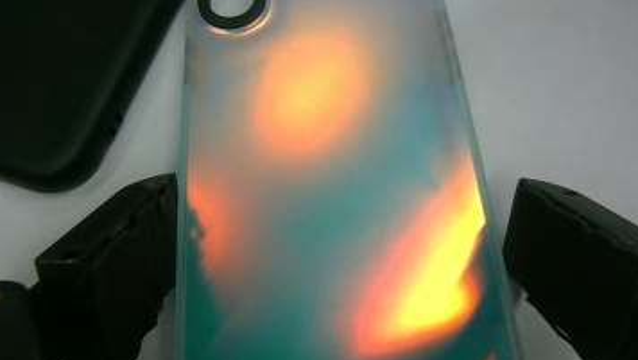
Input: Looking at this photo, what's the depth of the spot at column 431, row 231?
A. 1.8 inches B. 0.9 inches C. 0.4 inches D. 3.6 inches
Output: D
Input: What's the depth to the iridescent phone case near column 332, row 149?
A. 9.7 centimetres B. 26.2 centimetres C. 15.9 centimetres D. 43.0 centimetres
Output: A
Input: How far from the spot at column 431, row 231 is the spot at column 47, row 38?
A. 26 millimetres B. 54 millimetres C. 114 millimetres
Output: C
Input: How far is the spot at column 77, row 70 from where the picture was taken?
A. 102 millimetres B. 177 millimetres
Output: A
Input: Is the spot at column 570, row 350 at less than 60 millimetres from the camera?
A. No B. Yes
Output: A
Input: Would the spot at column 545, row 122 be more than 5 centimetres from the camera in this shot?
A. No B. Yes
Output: B
